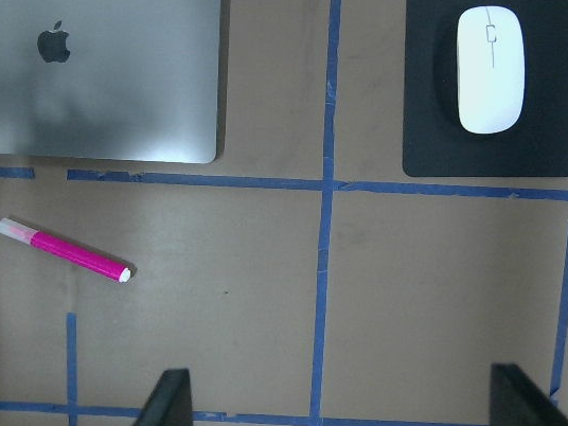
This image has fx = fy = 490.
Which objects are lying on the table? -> laptop, mouse, mouse pad, pink marker, tape strips
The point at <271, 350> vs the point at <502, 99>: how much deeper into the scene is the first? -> 6.6 cm
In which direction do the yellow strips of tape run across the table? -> The tape strips are blue, not yellow, and they run both across and up and down the picture.
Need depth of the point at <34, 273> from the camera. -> 49.5 cm
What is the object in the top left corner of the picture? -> a closed silver Apple laptop
